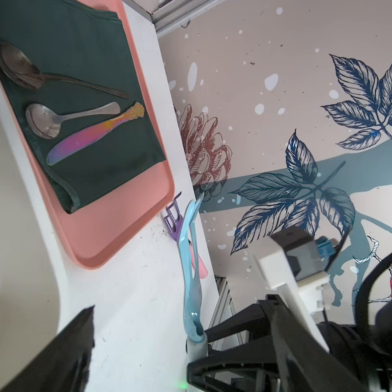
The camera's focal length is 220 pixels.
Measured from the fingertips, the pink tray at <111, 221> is 24.4 cm away.
